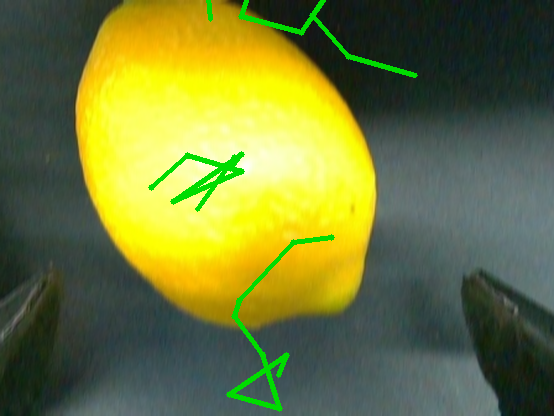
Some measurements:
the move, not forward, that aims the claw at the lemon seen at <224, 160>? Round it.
Shift 0.01 m left and 0.03 m up.
